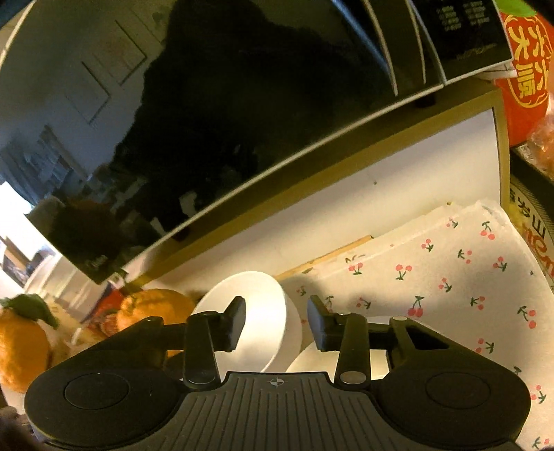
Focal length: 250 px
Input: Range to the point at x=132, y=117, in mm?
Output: The camera is 127 millimeters from the point at x=132, y=117.
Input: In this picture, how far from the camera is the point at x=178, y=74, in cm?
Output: The camera is 11 centimeters from the point at x=178, y=74.
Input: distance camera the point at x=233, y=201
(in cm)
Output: About 24 centimeters from the camera.
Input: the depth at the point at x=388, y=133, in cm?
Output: Somewhere near 18 centimeters.
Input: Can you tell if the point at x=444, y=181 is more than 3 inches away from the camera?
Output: Yep.
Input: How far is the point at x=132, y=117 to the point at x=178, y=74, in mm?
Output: The distance is about 41 millimeters.
